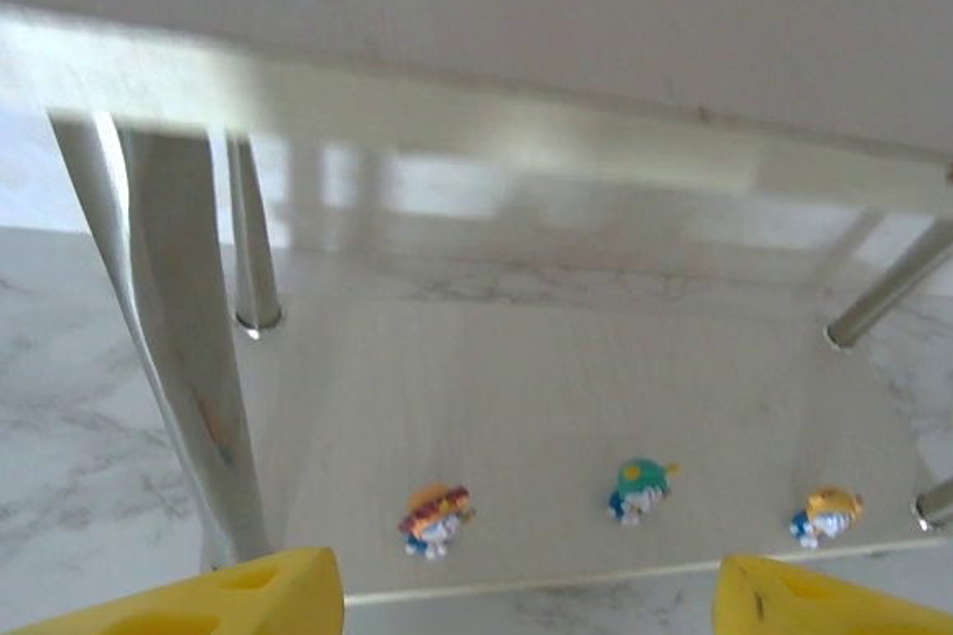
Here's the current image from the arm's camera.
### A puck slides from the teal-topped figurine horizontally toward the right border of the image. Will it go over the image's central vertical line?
no

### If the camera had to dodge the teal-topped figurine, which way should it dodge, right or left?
left

